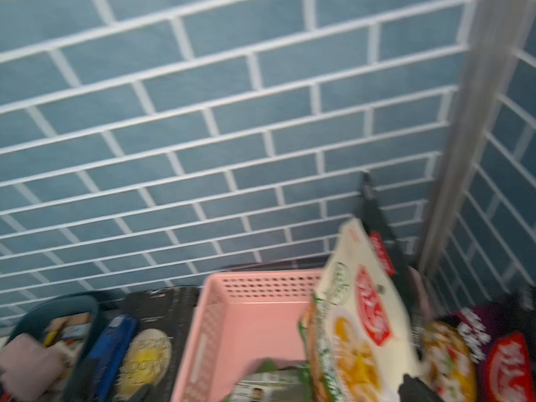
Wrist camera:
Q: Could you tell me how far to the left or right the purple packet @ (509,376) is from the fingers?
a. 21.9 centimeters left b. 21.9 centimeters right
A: b
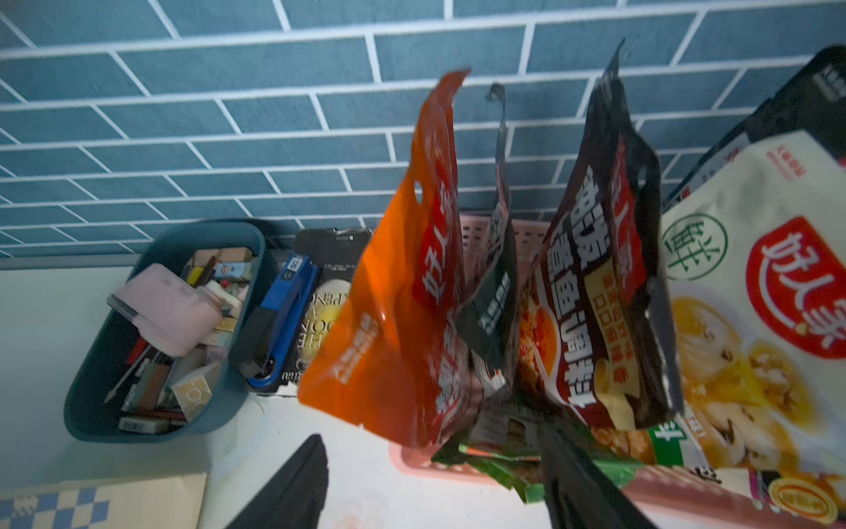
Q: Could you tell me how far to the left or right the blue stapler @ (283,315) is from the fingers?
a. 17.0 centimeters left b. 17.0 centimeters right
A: a
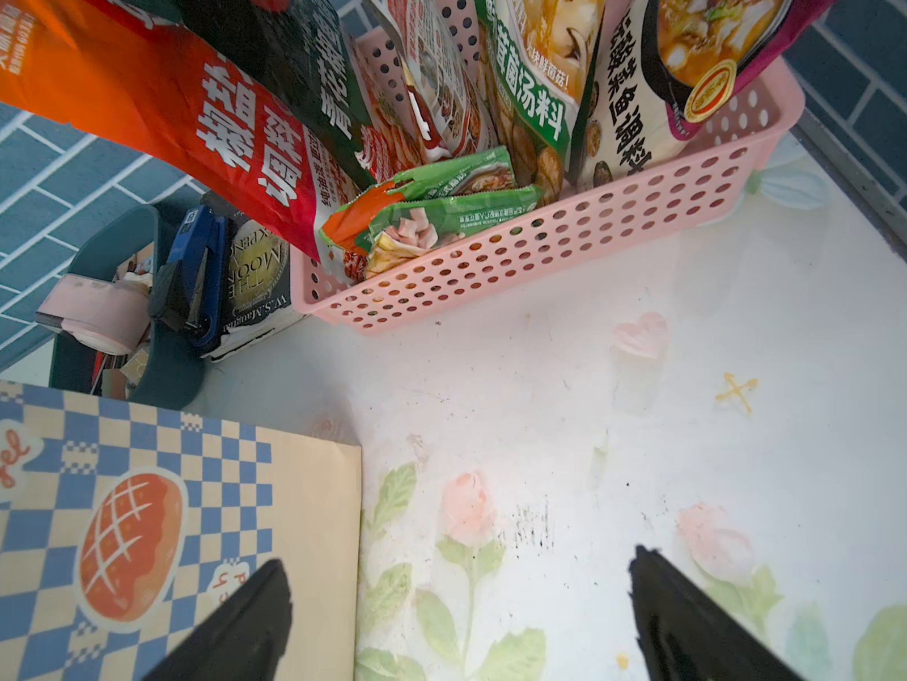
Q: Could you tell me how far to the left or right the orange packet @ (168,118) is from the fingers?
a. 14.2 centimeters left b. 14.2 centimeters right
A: a
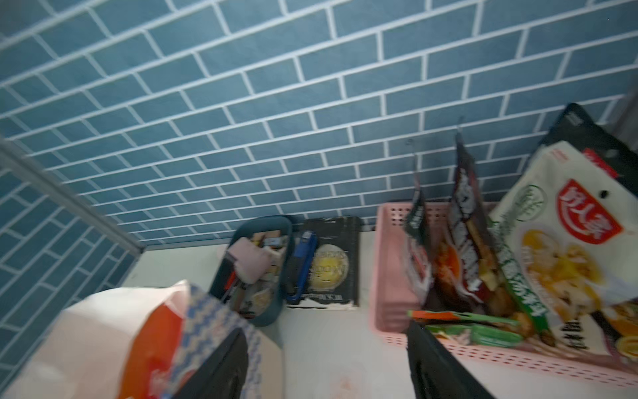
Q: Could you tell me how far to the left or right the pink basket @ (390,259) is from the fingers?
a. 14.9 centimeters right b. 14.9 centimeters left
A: a
